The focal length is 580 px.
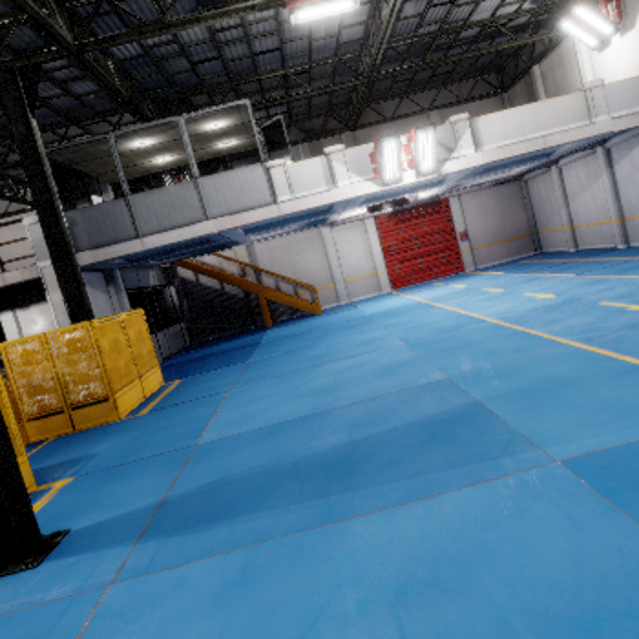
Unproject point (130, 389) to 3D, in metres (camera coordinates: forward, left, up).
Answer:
(14.17, 4.47, -1.68)

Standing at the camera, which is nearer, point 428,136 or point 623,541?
point 623,541

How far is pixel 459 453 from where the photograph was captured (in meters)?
5.85

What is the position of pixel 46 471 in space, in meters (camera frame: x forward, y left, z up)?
(9.89, 4.49, -2.52)

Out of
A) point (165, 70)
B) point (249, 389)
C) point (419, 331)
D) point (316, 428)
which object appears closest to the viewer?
point (316, 428)

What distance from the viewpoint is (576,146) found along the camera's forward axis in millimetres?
18683

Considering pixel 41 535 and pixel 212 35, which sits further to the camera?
pixel 212 35

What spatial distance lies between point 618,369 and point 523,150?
11401 millimetres

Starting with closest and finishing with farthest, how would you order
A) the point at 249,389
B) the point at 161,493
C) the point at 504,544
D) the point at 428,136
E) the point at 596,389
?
the point at 504,544 < the point at 596,389 < the point at 161,493 < the point at 249,389 < the point at 428,136

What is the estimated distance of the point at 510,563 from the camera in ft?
12.4

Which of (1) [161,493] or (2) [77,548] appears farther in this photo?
(1) [161,493]

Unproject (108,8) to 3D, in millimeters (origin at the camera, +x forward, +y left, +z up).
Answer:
(13857, 4889, 7277)

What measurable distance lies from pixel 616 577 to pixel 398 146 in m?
14.1

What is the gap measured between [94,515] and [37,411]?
22.7 ft

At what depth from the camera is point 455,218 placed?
28.6m

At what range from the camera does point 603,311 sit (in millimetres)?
10854

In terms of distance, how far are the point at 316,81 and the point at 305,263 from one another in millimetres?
8817

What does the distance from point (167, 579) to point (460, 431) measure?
3.37m

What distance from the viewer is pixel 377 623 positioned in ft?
11.6

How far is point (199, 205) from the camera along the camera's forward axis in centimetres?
1682

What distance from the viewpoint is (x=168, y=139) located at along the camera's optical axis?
18.5 metres

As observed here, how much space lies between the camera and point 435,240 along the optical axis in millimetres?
28887

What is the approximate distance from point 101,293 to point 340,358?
10212 millimetres
